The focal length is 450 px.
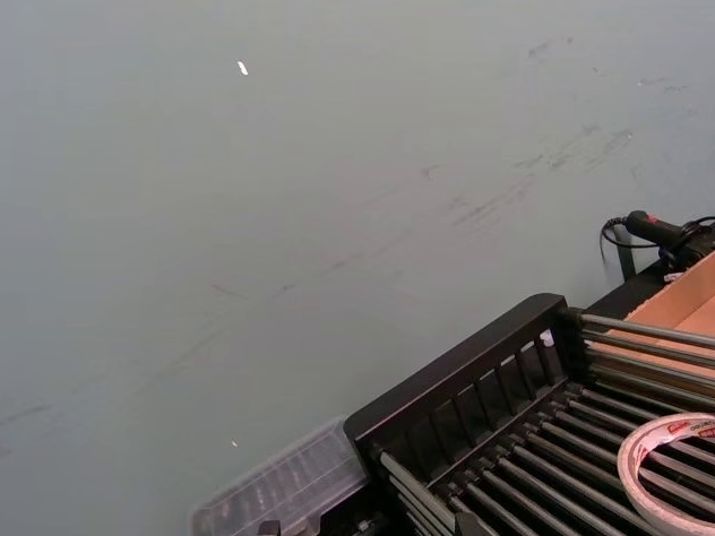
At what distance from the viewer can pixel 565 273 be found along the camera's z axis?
603mm

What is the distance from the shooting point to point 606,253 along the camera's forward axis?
62.5 centimetres

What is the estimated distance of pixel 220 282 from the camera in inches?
17.34

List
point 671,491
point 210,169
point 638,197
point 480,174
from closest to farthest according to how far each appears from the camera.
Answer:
point 671,491 < point 210,169 < point 480,174 < point 638,197

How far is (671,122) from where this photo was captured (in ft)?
1.99

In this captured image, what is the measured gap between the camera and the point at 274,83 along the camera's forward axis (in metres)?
0.39

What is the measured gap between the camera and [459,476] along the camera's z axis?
15.84 inches

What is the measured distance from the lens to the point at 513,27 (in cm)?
45.8

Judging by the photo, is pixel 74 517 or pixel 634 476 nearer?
pixel 634 476

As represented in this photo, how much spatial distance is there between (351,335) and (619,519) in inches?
11.40

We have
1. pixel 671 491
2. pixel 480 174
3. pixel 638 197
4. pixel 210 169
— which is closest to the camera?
pixel 671 491

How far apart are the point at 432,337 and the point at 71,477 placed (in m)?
0.41

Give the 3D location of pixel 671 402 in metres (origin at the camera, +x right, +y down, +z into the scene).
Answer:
(0.250, 0.107, 0.352)

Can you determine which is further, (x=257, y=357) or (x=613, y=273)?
(x=613, y=273)

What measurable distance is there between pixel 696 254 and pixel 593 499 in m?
0.34

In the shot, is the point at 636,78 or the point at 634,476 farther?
the point at 636,78

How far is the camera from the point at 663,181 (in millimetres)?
636

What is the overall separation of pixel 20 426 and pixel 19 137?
0.883 ft

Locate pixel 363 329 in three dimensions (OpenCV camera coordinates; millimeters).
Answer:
(7, 69, 506)

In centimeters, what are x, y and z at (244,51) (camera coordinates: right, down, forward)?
(-9.4, -18.1, 37.3)

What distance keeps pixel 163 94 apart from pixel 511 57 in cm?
34.9

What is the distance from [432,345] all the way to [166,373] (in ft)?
0.98

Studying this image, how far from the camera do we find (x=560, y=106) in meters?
0.52
